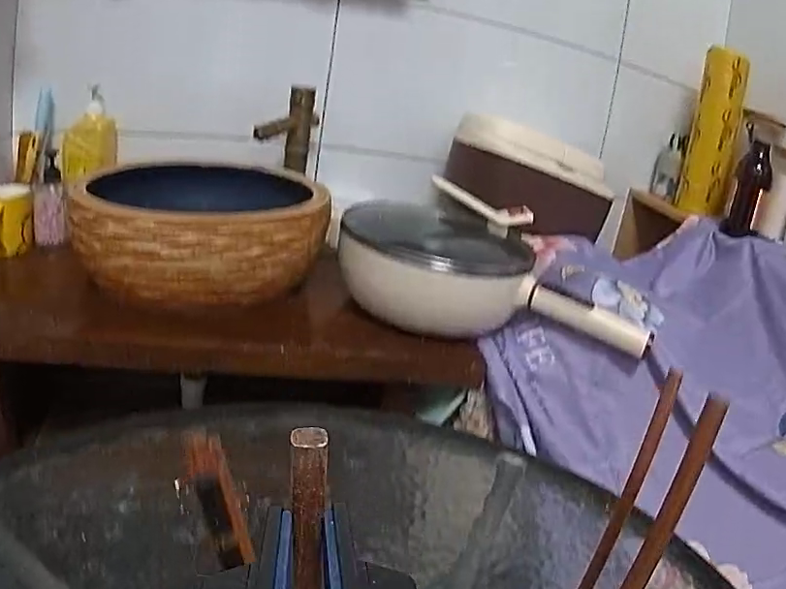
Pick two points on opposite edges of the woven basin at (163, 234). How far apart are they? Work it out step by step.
Physical size ≈ 34.3 cm
Opposite edges: (71, 235), (325, 235)
Apparent size = 325 - 71 = 254 px
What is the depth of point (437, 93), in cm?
102.1
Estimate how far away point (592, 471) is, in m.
0.712
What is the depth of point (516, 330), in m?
0.799
